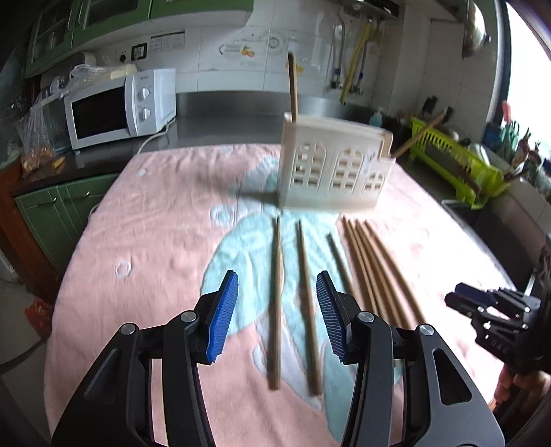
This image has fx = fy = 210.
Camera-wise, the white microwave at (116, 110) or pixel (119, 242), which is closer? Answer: Pixel (119, 242).
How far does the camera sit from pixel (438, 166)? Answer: Approx. 24.9 in.
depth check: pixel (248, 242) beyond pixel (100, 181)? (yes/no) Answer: No.
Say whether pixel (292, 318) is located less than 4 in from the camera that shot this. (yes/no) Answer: No.
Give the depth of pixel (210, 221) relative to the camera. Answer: Approx. 12.0 in.
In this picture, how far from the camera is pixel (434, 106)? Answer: Approx. 32.3 in.
